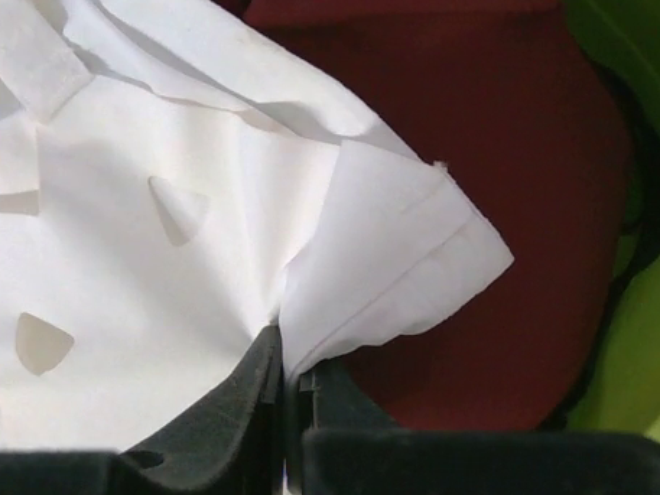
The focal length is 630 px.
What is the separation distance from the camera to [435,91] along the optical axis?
0.478ft

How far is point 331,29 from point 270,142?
3.2 centimetres

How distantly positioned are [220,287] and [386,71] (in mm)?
62

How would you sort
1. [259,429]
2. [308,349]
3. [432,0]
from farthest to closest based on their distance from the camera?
[432,0]
[308,349]
[259,429]

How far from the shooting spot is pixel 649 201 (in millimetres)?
199

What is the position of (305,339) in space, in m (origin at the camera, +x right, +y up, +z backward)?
(-0.005, -0.017, -0.116)

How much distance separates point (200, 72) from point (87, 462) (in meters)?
0.12

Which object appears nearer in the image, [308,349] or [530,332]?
[308,349]

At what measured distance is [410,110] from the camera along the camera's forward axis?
146 millimetres

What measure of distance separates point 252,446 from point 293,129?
0.07 metres

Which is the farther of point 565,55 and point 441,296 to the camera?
point 565,55

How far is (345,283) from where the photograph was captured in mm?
118

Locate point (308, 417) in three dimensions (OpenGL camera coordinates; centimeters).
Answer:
(-0.3, -2.5, -9.3)

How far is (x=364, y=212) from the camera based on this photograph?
4.71 inches

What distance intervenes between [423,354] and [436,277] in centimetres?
3.3

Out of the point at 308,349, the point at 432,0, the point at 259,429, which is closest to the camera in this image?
the point at 259,429

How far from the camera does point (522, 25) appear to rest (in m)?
0.15

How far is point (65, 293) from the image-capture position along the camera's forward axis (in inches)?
5.98

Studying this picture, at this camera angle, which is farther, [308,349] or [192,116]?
[192,116]

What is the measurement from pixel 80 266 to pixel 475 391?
0.331 feet

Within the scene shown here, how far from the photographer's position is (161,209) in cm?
14.8

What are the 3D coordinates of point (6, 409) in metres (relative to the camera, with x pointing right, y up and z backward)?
(-0.085, -0.042, -0.161)

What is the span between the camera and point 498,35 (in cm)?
14.6
